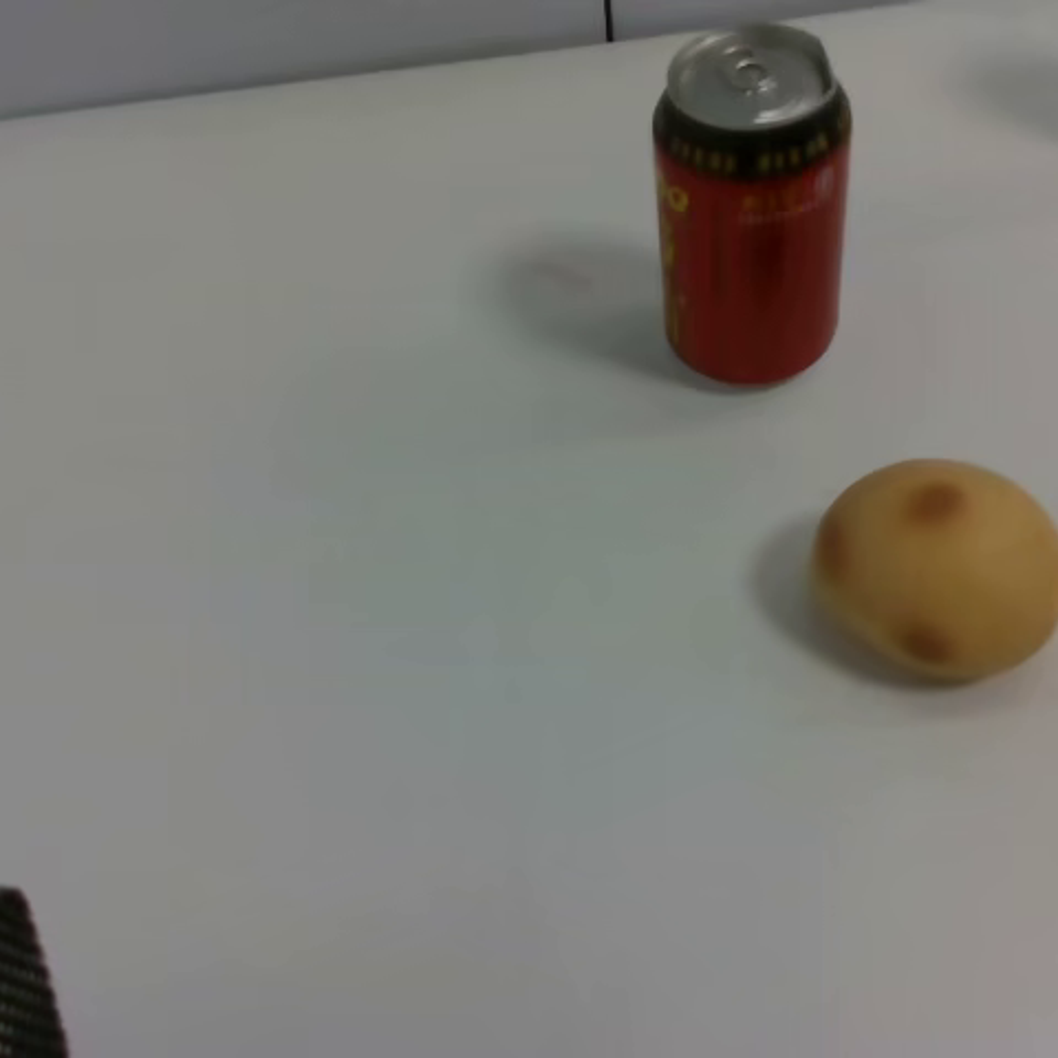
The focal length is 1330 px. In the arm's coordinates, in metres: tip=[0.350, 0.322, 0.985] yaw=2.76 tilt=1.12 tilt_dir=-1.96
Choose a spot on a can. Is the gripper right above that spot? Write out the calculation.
Can: at (752, 210)
Where the gripper would land: below the image
Error right in the image ≈ 0.048 m
Error up in the image ≈ 0.298 m
Image right, in the arm's axes = (cos(yaw), sin(yaw)) = (cos(2.76), sin(2.76)) = (-0.928, 0.372)
Image up, in the arm's axes = (-sin(yaw), cos(yaw)) = (-0.372, -0.928)
Move = error right * image right + error up * image up = 0.048 * (-0.928, 0.372) + 0.298 * (-0.372, -0.928) = (-0.155, -0.259) m
Target = tip + move = (0.350, 0.322) + (-0.155, -0.259) = (0.195, 0.063) m
Length of the move = sqrt((-0.155)^2 + (-0.259)^2) = 0.302 m
Lined up (within 0.02 m)? 0.302 >= 0.02, so no
